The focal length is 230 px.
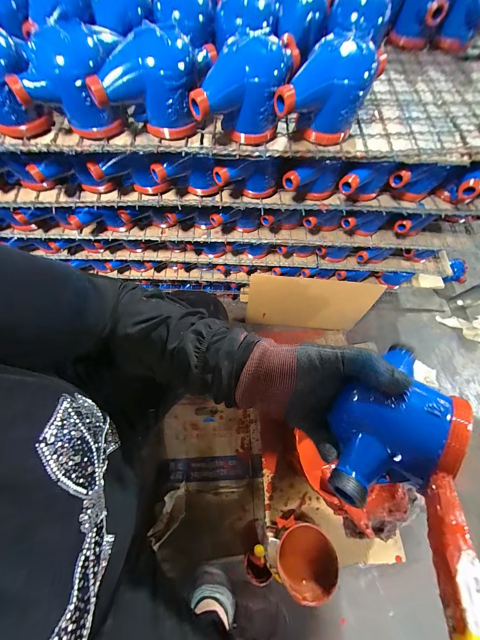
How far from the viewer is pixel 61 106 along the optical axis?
0.913ft

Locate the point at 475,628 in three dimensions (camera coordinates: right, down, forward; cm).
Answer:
(10.5, 13.8, 10.1)

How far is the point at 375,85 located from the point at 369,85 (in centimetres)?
16.0

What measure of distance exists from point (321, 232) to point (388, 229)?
0.15 metres

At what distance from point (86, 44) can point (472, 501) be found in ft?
4.22

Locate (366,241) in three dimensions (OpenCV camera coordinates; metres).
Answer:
(0.282, -0.175, 0.504)

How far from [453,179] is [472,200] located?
0.285 feet

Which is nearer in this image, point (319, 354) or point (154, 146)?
point (319, 354)

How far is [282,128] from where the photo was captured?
1.071ft

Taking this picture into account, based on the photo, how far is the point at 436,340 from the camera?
85.1 centimetres

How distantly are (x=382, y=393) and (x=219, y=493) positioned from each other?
0.66 meters

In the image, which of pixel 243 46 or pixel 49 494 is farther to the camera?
pixel 243 46

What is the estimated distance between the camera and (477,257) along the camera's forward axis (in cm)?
96.0

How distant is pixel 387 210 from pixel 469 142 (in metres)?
0.12

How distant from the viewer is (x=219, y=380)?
221 millimetres

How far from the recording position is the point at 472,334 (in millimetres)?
844

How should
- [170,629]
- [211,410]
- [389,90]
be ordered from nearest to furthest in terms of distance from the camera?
1. [170,629]
2. [389,90]
3. [211,410]

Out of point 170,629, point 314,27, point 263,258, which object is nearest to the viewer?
point 170,629

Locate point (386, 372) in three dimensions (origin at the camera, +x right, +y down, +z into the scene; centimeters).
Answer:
(10.9, 3.9, 16.8)

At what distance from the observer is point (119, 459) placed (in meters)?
0.28

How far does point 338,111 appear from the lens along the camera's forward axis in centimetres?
27.6

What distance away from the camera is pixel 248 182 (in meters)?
0.38

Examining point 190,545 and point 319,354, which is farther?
point 190,545
